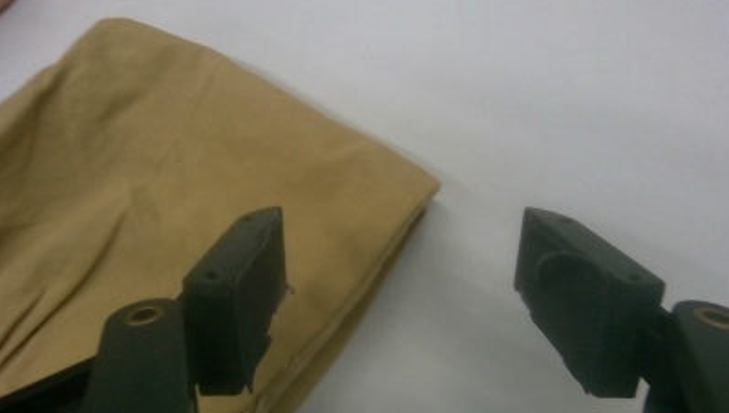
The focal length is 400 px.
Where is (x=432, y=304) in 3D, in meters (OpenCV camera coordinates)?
(0.024, 0.034, 0.140)

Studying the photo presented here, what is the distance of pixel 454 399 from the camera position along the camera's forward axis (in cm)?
12.5

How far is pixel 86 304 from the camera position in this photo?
0.436ft

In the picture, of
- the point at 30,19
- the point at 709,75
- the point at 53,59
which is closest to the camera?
the point at 709,75

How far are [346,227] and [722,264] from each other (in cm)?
12.6

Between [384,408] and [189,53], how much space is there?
17.0cm

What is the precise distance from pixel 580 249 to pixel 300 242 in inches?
3.23

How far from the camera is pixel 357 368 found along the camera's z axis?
0.134 meters

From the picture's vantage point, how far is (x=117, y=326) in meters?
0.061

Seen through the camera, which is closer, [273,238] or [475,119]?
[273,238]

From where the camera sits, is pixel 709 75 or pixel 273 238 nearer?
pixel 273 238

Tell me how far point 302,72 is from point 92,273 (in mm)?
128

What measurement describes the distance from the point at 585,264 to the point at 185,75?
0.176 meters

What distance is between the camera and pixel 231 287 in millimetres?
64

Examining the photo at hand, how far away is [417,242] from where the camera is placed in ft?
0.495

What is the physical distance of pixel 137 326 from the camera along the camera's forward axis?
61mm

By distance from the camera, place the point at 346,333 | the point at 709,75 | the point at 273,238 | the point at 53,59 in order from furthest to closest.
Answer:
the point at 53,59, the point at 709,75, the point at 346,333, the point at 273,238

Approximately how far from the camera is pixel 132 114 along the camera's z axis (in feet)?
0.580

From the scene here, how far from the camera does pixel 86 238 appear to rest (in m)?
0.149

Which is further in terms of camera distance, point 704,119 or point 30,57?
point 30,57

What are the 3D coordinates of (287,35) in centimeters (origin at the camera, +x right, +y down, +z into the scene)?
(-4.2, -9.3, 21.6)

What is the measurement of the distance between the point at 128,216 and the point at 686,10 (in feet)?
0.855

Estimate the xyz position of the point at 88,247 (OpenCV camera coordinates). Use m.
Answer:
(-0.102, 0.015, 0.146)
